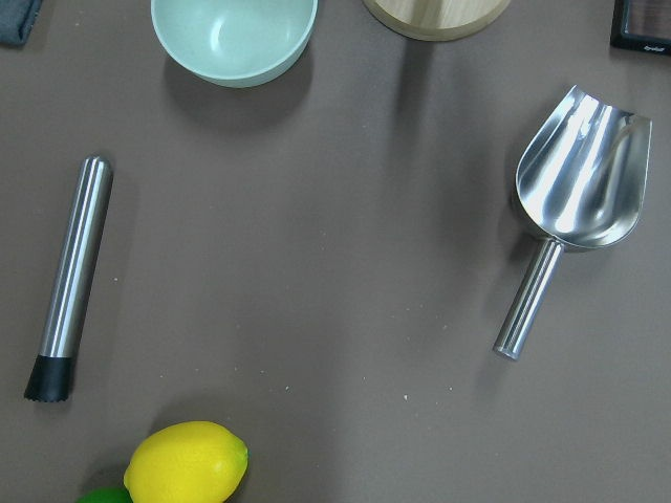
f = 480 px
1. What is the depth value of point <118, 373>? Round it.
0.41 metres or so.
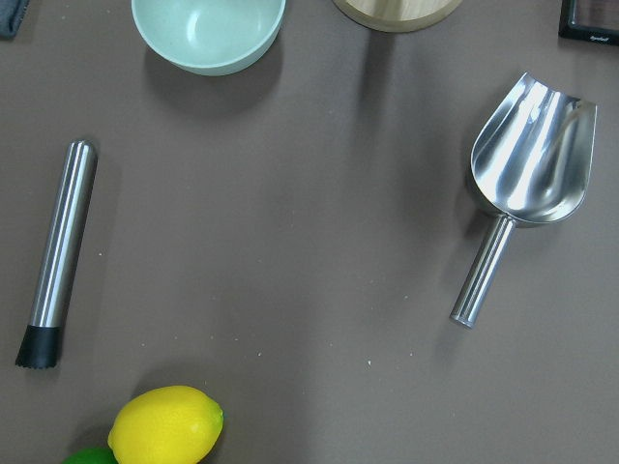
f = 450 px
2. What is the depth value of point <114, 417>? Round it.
0.40 metres or so.
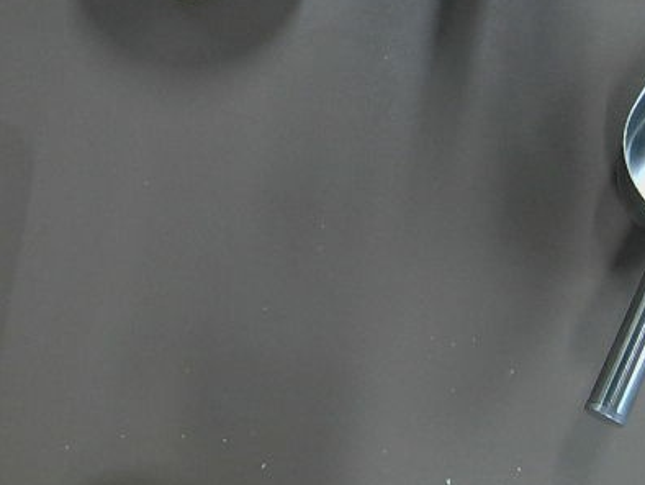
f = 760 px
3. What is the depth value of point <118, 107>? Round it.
0.43 metres or so.
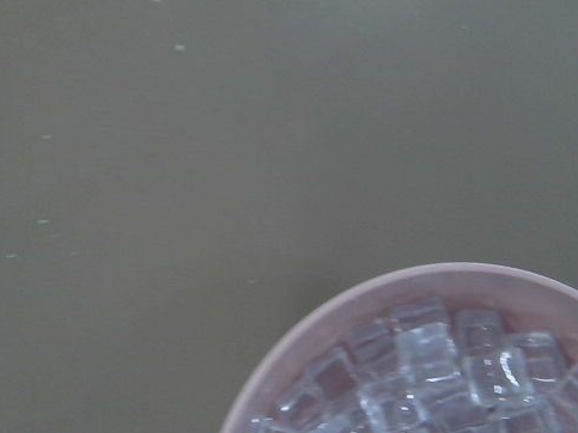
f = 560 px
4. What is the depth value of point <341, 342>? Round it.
0.26 metres or so.
